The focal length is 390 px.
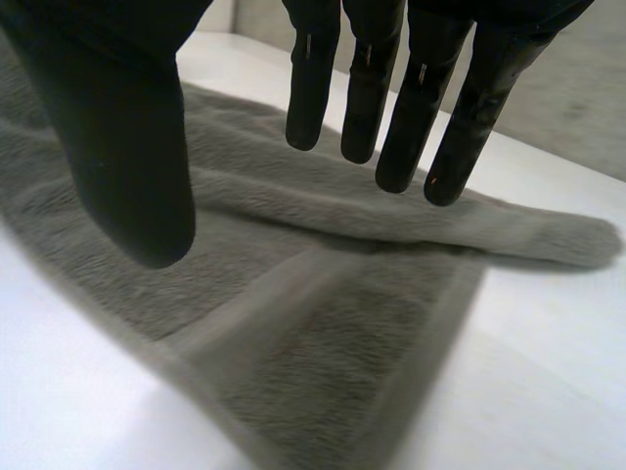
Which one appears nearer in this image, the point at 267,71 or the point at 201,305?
the point at 201,305

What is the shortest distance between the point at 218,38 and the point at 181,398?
88.7cm

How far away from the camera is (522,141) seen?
0.658 metres

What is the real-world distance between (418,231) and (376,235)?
34 millimetres

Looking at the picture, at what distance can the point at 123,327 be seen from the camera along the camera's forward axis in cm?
18.9

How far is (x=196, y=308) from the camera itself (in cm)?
20.6

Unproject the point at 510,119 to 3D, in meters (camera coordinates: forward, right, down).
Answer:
(0.661, 0.347, -0.193)

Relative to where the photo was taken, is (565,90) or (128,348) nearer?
(128,348)

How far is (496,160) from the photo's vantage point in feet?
1.864

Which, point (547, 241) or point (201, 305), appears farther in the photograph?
point (547, 241)

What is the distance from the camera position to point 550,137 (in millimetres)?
634

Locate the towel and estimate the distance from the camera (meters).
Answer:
(323, 322), 0.215 meters

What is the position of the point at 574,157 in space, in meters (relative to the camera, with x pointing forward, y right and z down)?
(0.621, 0.431, -0.121)

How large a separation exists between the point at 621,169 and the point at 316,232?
577 mm

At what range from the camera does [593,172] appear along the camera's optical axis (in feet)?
1.976

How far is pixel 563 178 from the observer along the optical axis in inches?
22.11

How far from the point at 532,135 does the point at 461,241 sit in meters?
0.468

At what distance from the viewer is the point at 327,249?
0.879ft
